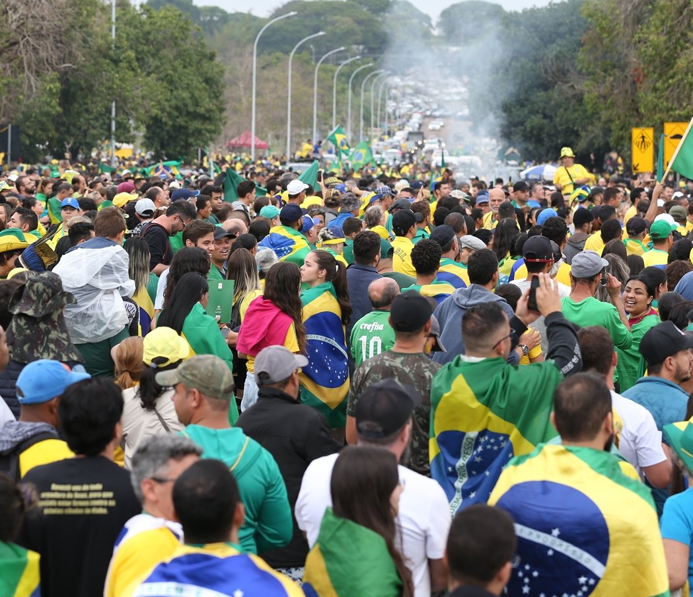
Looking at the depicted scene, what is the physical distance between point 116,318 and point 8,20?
33687mm

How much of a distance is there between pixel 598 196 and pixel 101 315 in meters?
9.78

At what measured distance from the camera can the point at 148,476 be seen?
3919mm

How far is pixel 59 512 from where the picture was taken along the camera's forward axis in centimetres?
415

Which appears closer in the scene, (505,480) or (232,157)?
(505,480)

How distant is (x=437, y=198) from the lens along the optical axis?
18.3m

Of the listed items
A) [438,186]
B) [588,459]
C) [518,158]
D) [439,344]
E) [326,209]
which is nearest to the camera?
[588,459]

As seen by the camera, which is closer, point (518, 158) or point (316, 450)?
point (316, 450)

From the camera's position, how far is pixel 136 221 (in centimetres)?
1192

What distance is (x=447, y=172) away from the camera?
20741 mm

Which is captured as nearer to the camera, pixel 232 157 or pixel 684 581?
pixel 684 581

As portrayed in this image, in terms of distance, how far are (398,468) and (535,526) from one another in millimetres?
523

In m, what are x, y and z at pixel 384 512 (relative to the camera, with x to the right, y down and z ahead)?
(0.13, 0.73, 3.90)

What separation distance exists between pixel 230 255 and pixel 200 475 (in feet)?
18.9

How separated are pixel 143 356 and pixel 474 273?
2.15 metres

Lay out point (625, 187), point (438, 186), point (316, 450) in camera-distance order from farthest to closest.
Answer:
point (625, 187)
point (438, 186)
point (316, 450)

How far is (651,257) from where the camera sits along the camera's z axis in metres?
10.3

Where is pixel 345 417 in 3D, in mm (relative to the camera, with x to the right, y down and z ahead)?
(-4, 788, 7624)

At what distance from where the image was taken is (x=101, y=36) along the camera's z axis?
44.1m

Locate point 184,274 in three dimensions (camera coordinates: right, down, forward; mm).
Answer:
(-1063, -156, 7558)

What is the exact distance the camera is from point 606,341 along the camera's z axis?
5.36 meters

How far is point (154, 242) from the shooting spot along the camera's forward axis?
32.6 feet

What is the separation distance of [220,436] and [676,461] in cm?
197
